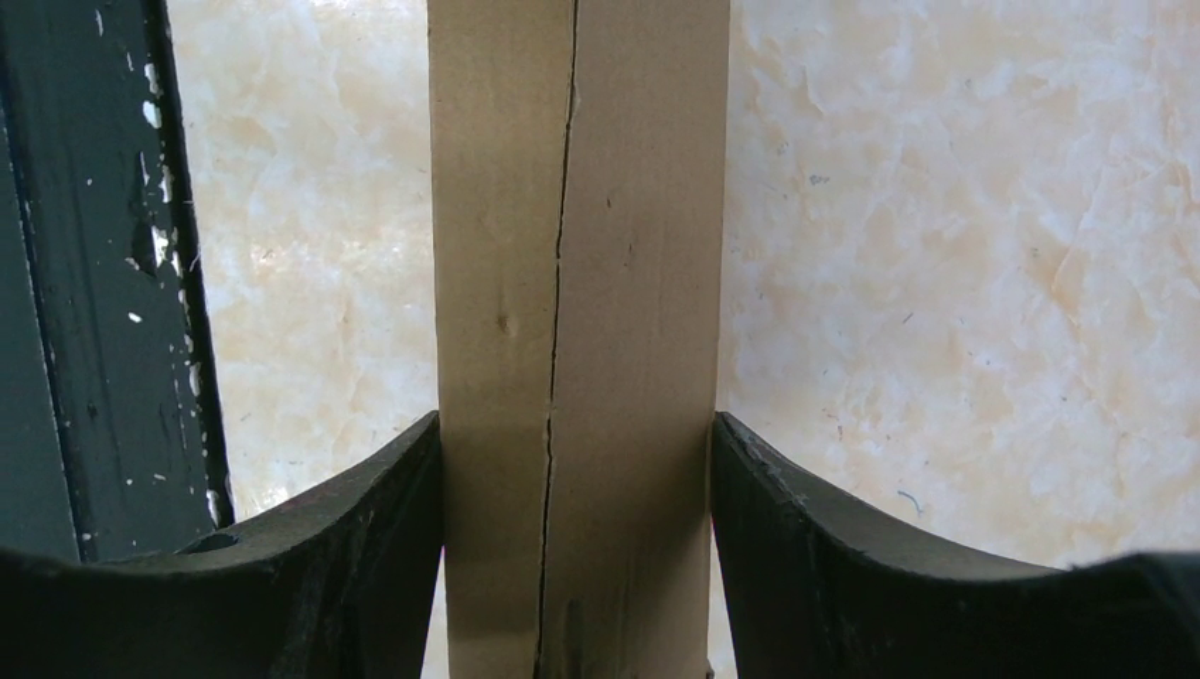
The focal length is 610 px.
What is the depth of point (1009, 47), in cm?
32.4
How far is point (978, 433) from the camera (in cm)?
34.6
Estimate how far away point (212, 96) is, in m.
0.284
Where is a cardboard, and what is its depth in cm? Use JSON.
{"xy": [576, 91], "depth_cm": 10.2}
